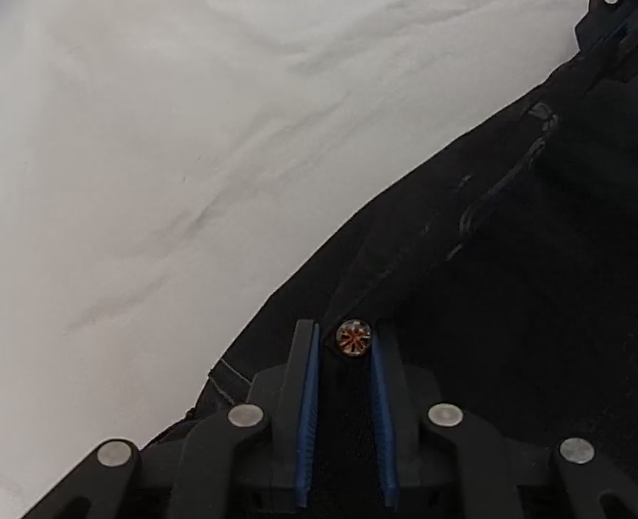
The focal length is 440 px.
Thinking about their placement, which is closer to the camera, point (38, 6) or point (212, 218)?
point (212, 218)

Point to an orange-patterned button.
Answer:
(353, 338)

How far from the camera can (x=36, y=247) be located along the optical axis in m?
0.28

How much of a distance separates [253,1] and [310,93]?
0.455 ft

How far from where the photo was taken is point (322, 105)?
0.29 metres

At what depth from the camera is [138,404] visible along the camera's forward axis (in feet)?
0.78

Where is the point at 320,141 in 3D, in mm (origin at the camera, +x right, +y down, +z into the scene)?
(0, -78, 283)

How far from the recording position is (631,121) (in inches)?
9.36

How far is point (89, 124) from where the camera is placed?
0.32 meters

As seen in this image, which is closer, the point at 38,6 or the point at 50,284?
the point at 50,284

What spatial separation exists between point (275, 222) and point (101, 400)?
0.16 metres

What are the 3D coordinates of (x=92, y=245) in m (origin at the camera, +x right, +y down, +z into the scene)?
(-0.161, -0.006, 0.279)

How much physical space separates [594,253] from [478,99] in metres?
0.14

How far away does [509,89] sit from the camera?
27.9 centimetres

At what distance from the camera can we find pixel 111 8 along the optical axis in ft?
1.26

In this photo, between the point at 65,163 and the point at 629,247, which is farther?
the point at 65,163

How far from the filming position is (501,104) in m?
0.28

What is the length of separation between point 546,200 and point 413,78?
0.13 m

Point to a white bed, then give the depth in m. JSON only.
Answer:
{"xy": [172, 68], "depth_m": 0.330}
